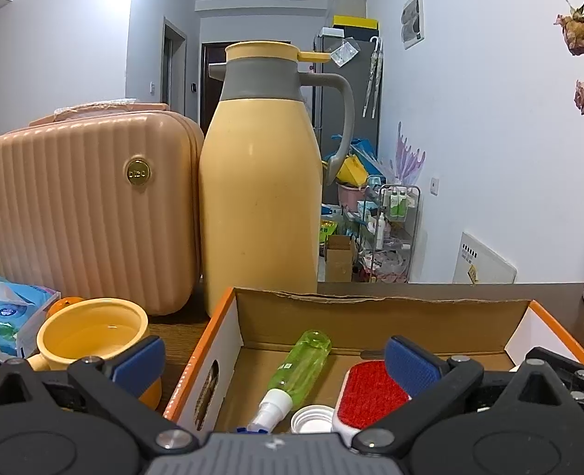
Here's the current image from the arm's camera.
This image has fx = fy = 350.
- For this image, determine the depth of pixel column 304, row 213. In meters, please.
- about 0.366 m
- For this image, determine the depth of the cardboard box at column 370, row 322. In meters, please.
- about 0.326 m
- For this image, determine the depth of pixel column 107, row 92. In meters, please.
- about 2.160 m
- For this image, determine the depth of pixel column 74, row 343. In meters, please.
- about 0.249 m
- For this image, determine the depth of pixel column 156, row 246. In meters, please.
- about 0.341 m
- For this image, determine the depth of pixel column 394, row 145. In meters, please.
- about 2.368 m
